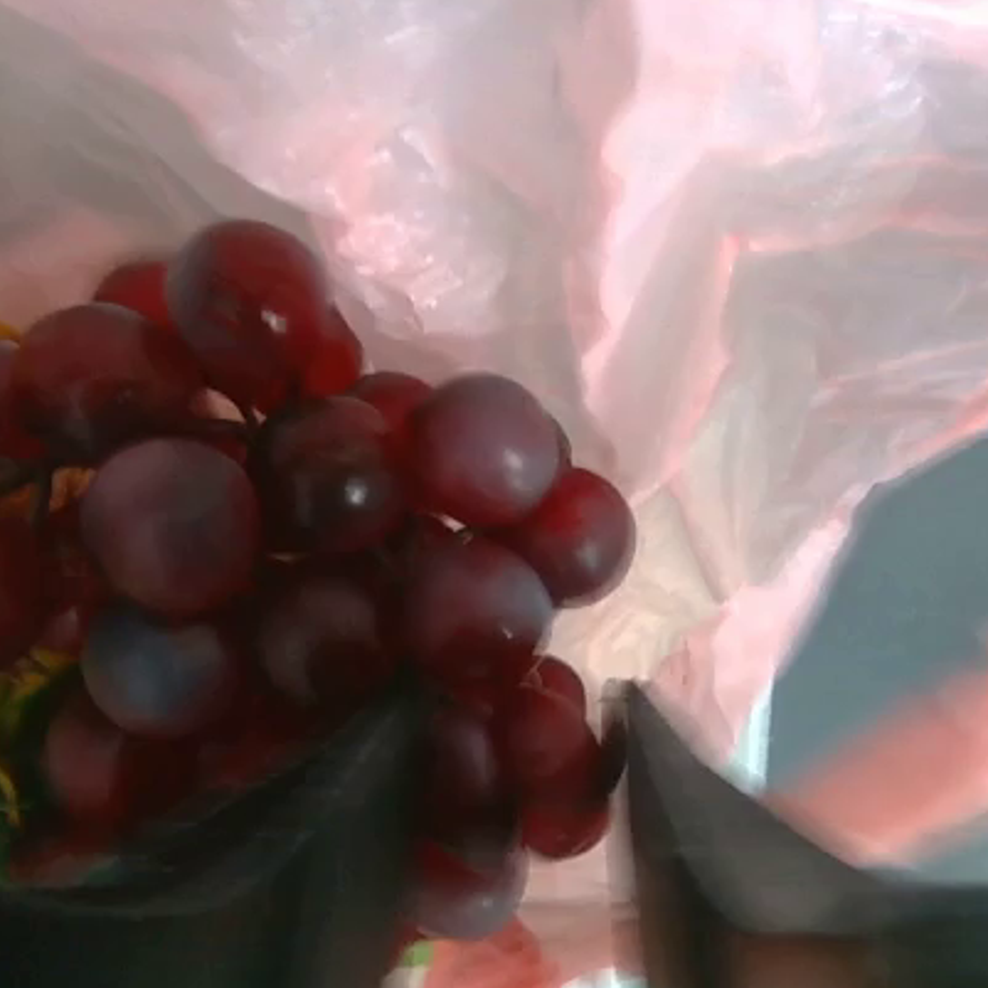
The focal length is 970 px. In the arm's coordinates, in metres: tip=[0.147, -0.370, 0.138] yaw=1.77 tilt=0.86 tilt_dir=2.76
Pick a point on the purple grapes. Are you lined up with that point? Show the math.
Purple grapes: at (267, 528)
Where the gripper would land if lowered vertically: (520, 697)
Error right in the image: about -0.033 m
Error up in the image: about 0.027 m
Image right, in the arm's axes = (cos(yaw), sin(yaw)) = (cos(1.77), sin(1.77)) = (-0.198, 0.980)
Image up, in the arm's axes = (-sin(yaw), cos(yaw)) = (-0.980, -0.198)
Move = error right * image right + error up * image up = -0.033 * (-0.198, 0.980) + 0.027 * (-0.980, -0.198) = (-0.020, -0.038) m
New position = tip + move = (0.147, -0.370) + (-0.020, -0.038) = (0.127, -0.408) m
Distance to move = sqrt((-0.020)^2 + (-0.038)^2) = 0.043 m
Lined up (within 0.02 m)? 0.043 >= 0.02, so no
